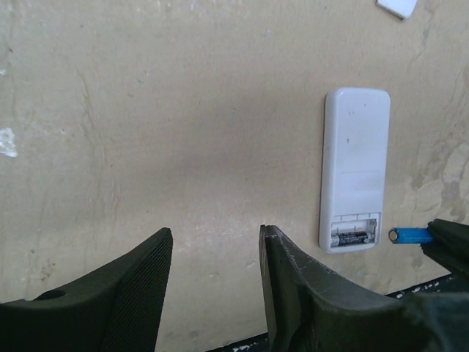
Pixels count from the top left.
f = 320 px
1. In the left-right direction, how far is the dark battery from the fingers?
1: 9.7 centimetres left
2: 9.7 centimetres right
2
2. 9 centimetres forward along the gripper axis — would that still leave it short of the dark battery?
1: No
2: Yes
1
